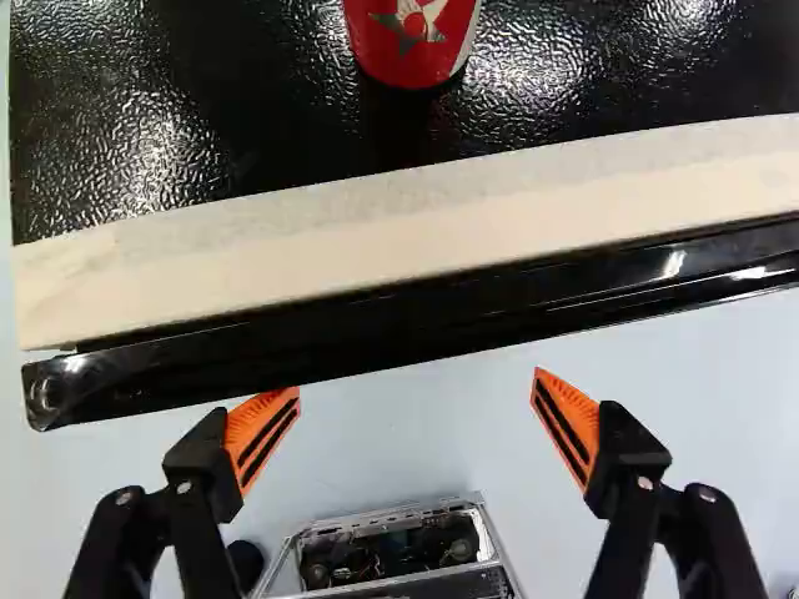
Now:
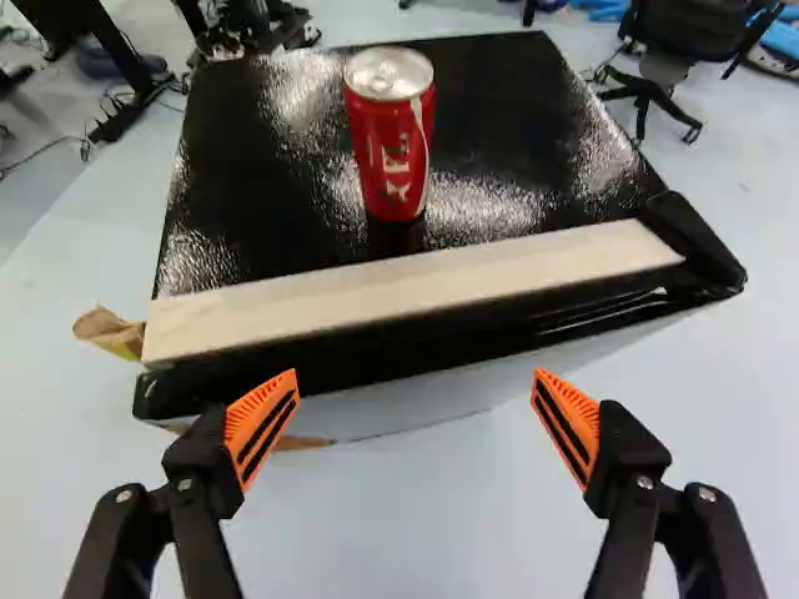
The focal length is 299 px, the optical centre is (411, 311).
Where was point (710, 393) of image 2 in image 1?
[719, 308]
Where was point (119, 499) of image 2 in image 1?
on the gripper
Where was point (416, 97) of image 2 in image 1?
out of view
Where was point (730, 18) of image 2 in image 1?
out of view
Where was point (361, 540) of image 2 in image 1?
[363, 427]
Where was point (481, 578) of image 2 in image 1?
[468, 457]
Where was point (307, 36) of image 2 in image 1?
out of view
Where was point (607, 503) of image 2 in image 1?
on the gripper
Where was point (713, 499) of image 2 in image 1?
on the gripper
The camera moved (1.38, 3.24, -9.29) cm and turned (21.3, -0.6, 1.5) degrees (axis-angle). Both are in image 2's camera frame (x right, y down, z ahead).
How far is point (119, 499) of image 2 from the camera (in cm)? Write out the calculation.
In image 1: it moves with the camera, so can't triangulate
Depth by eye ~ 9.8 cm
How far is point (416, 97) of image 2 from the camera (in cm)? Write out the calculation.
In image 1: out of view, so can't triangulate
Depth by eye ~ 17.8 cm
